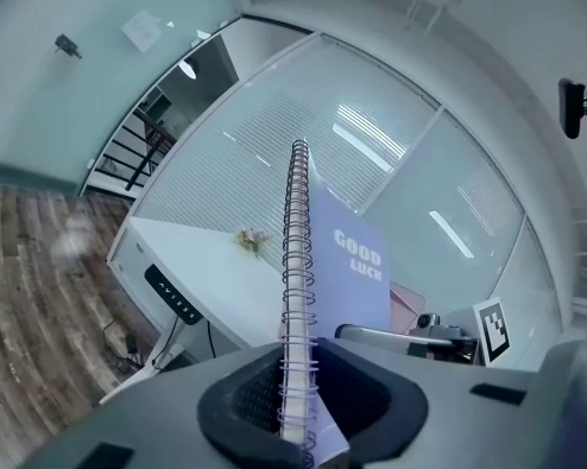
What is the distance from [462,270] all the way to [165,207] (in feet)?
6.027

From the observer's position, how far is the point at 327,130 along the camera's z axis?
93.8 centimetres

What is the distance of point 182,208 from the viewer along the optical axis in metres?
0.946

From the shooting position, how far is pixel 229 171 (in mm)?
946

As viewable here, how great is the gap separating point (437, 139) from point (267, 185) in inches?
43.60

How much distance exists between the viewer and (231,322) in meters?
0.289

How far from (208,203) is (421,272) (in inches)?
48.68

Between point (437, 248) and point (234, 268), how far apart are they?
3.439ft

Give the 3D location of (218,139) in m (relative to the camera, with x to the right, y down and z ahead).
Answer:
(-0.448, -0.565, 0.966)

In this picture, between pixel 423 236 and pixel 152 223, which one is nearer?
pixel 152 223

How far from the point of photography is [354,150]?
0.918m

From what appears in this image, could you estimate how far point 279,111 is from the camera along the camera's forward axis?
96.3 centimetres

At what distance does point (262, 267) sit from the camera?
29.34 inches

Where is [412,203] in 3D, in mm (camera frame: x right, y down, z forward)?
(655, -180, 867)

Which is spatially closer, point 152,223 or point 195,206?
point 152,223

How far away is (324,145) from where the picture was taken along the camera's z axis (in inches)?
36.63

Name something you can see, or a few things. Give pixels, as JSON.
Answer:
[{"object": "spiral binding", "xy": [297, 297]}]
